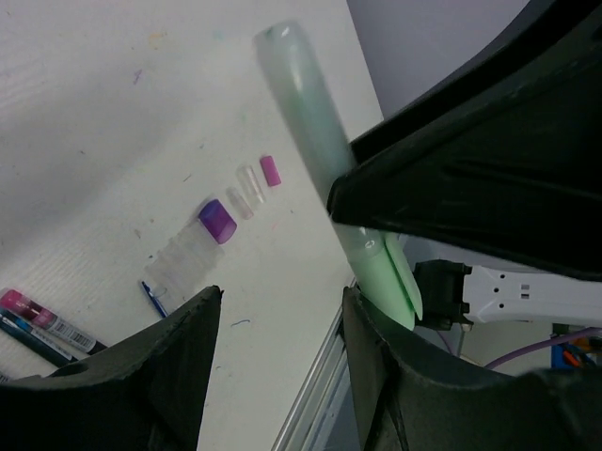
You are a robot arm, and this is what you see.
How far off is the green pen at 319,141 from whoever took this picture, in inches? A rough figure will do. Looks like 4 inches.
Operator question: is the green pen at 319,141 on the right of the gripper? yep
